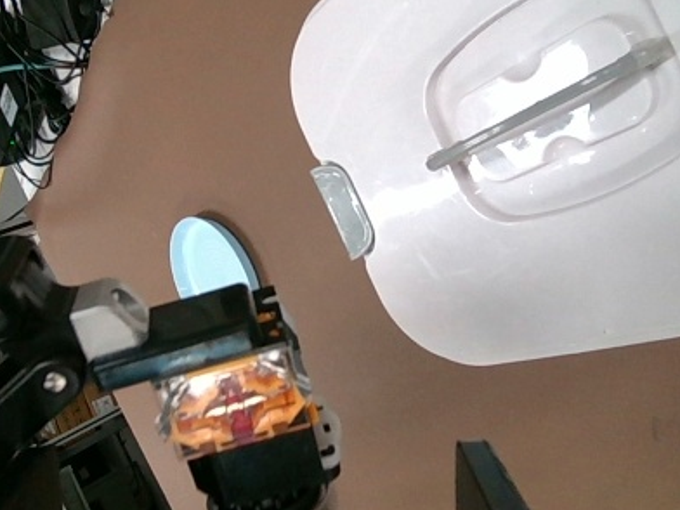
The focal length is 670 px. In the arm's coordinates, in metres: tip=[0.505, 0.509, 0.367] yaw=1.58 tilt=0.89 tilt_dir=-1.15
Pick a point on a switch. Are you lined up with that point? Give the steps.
Switch: at (240, 415)
Spot straight below the gripper: (314, 418)
Error right in the picture: about -0.015 m
Error up in the picture: about -0.001 m
Picture right, in the arm's axes = (cos(yaw), sin(yaw)) = (cos(1.58), sin(1.58)) = (-0.009, 1.000)
Picture up, in the arm's axes = (-sin(yaw), cos(yaw)) = (-1.000, -0.009)
Move = error right * picture right + error up * picture up = -0.015 * (-0.009, 1.000) + (-0.001) * (-1.000, -0.009) = (0.001, -0.015) m
Goal = tip + move = (0.505, 0.509) + (0.001, -0.015) = (0.506, 0.494) m
Length of the move = sqrt(0.001^2 + (-0.015)^2) = 0.015 m
Lined up (within 0.02 m)? 0.015 < 0.02, so yes
